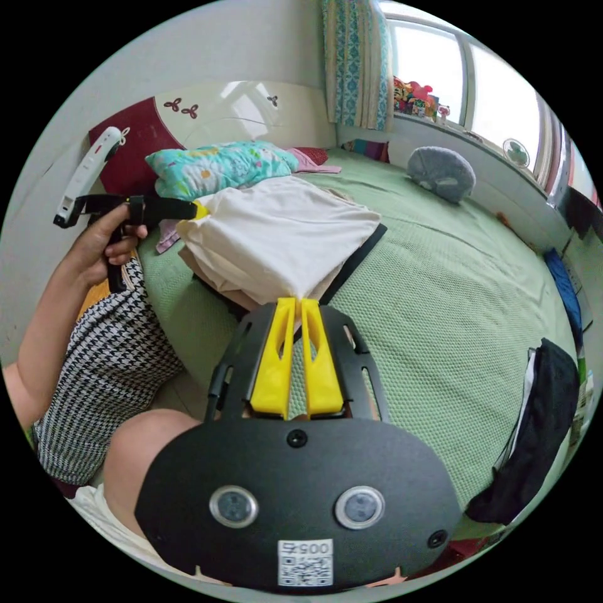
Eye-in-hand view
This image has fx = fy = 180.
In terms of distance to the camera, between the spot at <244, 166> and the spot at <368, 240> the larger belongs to the spot at <244, 166>.
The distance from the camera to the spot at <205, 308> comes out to 0.362 m.
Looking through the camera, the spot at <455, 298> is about 0.339 m away.
